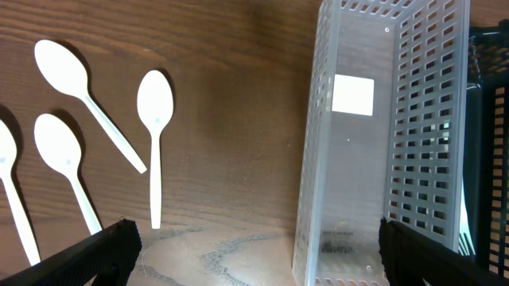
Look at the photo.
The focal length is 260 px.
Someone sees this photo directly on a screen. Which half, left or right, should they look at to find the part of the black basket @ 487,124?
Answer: right
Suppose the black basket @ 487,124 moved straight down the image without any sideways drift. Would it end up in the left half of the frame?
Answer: no
